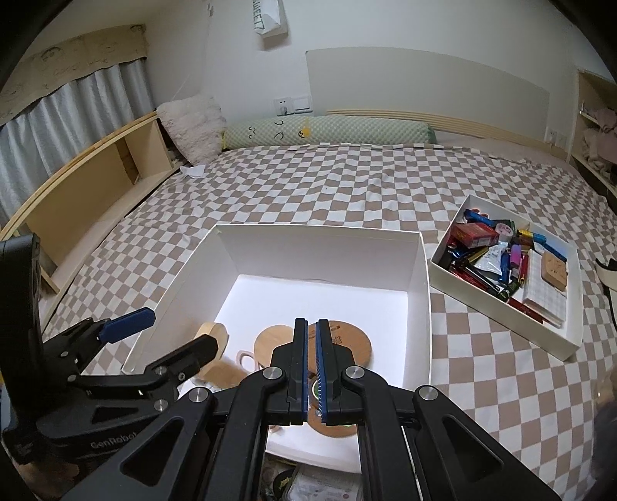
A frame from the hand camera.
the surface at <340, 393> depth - 7.4cm
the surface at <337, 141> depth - 82.4cm
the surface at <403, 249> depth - 29.2cm
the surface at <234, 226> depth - 34.2cm
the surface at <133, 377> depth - 8.7cm
